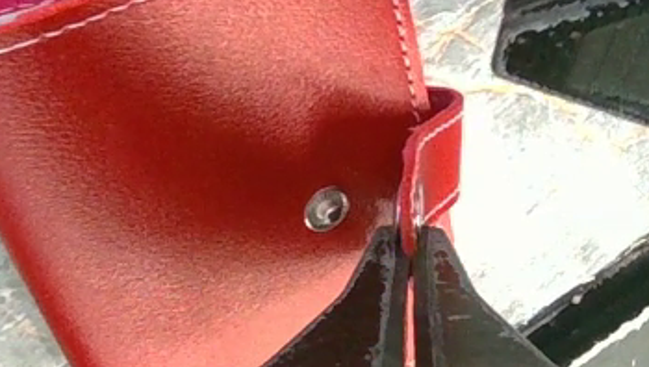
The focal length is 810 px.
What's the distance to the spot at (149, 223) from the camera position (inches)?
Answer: 5.1 in
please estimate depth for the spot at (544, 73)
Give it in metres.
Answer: 0.116 m
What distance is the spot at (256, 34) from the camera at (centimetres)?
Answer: 12.5 cm
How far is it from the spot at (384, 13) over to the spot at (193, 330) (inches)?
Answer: 2.5 in
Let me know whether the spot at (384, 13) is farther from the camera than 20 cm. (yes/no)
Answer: no
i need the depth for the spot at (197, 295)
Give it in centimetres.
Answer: 13.9 cm
